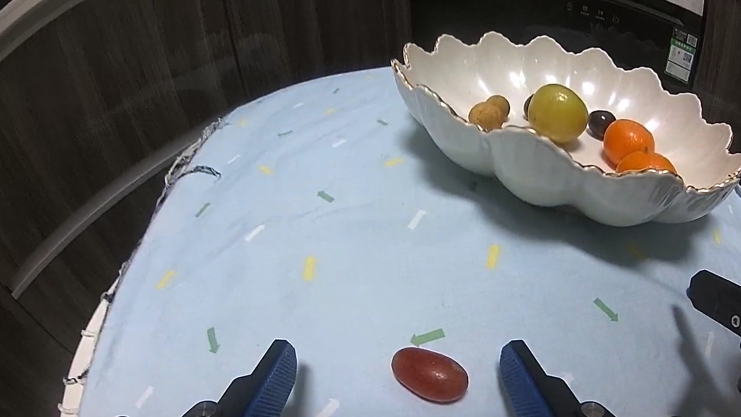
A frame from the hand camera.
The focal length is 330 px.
Question: Find the real distance, not the image one, between the red oval fruit seen at (430,374) and the light blue cloth seen at (348,236). Roughly is fine. Reply in plain English.
Answer: Measured in 3D, the distance from the red oval fruit to the light blue cloth is 10 cm.

Question: I need the width of the red oval fruit. Roughly is fine. Reply in plain English.
Answer: The width of the red oval fruit is 2 cm.

Question: which one is more distant the light blue cloth or the bowl
Reply in plain English.
Answer: Of the light blue cloth and the bowl, the camera is farther from the light blue cloth.

